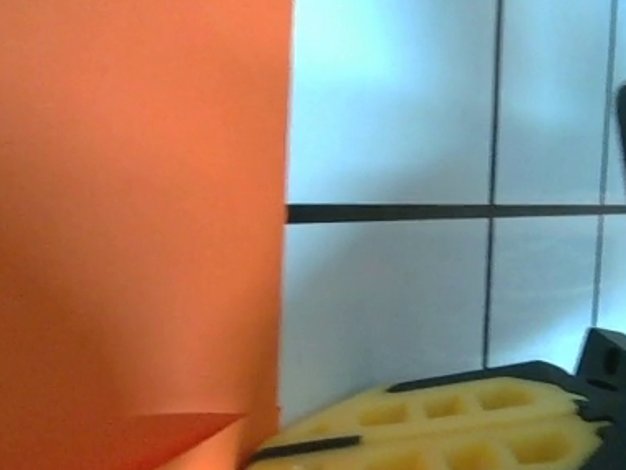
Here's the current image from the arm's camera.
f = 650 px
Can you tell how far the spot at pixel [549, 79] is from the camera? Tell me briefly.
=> Estimated at 22.8 centimeters.
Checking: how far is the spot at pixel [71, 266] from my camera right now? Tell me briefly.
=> It's 9.6 centimeters away.
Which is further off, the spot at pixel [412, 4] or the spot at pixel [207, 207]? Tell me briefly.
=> The spot at pixel [412, 4].
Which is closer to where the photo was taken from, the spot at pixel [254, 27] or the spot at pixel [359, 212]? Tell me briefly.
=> The closer one is the spot at pixel [254, 27].
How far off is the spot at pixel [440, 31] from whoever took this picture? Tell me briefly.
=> The spot at pixel [440, 31] sits about 17.3 centimeters away.
